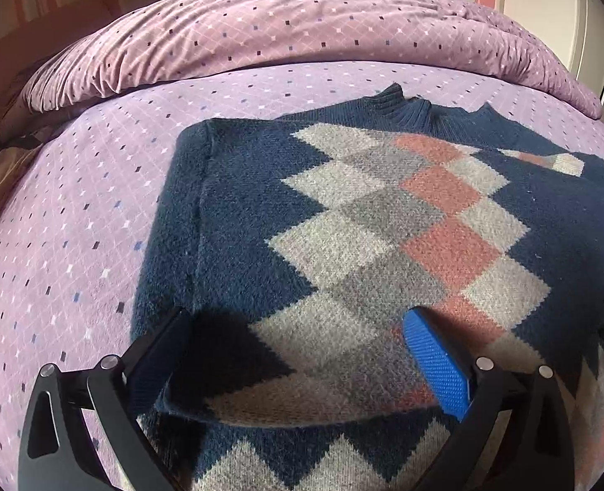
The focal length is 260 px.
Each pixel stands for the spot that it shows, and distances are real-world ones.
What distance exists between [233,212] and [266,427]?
0.335 feet

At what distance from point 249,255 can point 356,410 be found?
8.0cm

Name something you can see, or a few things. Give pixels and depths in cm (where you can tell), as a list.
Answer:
- lilac sheet [66,241]
- rumpled matching duvet [295,25]: 29.4 cm
- navy knitted sweater [337,220]: 12.0 cm

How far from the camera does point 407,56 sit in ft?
1.057

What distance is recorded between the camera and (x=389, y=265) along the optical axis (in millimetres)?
107

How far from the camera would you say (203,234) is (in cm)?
12.0

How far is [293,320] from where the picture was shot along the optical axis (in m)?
0.100

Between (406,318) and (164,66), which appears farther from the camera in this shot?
(164,66)

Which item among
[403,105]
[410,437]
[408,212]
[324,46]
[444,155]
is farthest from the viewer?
[324,46]

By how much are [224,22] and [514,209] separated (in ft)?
1.510

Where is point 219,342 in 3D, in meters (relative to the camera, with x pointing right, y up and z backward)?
(-0.034, -0.040, -0.098)

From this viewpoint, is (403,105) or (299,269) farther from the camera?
(403,105)

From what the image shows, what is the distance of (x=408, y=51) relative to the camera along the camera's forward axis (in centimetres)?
31.3

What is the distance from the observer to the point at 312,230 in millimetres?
118

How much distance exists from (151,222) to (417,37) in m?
0.470

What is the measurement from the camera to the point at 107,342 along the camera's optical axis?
0.390ft

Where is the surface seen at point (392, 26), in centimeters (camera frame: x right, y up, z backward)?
(15.2, 35.6, -28.6)

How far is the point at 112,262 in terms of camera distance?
0.503 ft
